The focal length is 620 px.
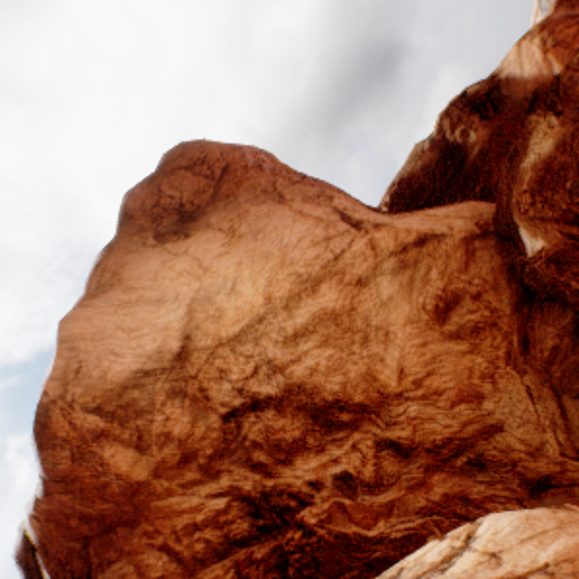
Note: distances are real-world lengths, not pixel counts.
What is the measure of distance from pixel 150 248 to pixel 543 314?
1294cm

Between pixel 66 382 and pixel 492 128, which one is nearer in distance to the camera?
pixel 66 382

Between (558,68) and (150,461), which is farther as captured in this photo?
(558,68)

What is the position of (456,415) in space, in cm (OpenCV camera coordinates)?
(472, 357, 1679)

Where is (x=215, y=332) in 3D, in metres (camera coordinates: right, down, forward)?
(-2.05, 1.32, 18.18)

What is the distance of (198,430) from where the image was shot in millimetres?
18378

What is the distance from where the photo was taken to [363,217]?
22.3 m

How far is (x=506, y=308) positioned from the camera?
59.3ft

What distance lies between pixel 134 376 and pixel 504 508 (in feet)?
37.5

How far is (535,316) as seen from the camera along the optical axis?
59.1 feet

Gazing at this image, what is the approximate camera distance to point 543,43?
3293 centimetres

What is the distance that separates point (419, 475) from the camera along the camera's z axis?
1708cm

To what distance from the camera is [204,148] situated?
27580 millimetres

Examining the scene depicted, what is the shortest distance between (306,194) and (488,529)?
694 inches

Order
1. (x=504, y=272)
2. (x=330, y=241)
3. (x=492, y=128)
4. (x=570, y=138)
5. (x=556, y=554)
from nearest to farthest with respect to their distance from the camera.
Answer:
(x=556, y=554), (x=570, y=138), (x=504, y=272), (x=330, y=241), (x=492, y=128)

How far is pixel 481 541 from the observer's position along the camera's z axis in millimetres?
7500

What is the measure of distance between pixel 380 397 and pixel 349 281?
3681 mm

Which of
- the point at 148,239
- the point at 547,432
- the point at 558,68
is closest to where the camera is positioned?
the point at 547,432

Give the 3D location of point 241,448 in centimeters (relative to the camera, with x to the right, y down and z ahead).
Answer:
(-143, 481, 1833)

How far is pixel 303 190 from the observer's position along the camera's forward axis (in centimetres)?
2459

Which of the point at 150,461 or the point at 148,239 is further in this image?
the point at 148,239

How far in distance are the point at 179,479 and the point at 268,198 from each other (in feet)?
35.2

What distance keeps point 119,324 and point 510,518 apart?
14.1 meters
